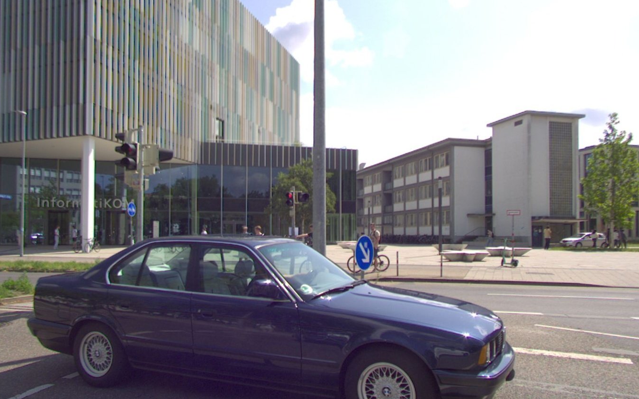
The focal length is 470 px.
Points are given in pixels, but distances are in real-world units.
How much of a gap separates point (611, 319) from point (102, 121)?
1325 inches

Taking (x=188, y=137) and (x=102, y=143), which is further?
(x=188, y=137)

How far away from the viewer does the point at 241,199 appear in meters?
47.4

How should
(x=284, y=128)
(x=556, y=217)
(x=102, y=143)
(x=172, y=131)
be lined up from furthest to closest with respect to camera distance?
(x=284, y=128)
(x=556, y=217)
(x=172, y=131)
(x=102, y=143)

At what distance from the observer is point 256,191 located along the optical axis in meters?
47.7

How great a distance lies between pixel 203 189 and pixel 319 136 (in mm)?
39808

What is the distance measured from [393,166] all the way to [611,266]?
4611 cm

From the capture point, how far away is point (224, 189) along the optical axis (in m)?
46.9

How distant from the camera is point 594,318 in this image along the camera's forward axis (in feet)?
27.5

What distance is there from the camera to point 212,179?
46677mm

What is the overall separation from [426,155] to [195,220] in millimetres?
28737

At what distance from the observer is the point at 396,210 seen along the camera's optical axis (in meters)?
65.2

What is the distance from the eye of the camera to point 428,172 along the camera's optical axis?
57335mm

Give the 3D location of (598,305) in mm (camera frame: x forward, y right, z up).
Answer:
(10319, 5888, -2194)

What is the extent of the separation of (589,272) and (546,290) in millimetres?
5861

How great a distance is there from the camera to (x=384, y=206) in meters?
69.6

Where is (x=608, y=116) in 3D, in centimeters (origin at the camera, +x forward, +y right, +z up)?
(3506, 2030, 565)

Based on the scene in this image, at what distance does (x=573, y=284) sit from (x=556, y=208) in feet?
121

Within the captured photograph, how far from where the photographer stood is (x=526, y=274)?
17.8 meters

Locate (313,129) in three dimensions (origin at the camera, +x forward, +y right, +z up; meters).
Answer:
(8.26, -0.12, 1.16)

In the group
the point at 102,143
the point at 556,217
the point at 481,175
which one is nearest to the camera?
the point at 102,143

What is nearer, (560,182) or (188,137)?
(188,137)

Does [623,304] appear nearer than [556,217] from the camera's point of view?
Yes
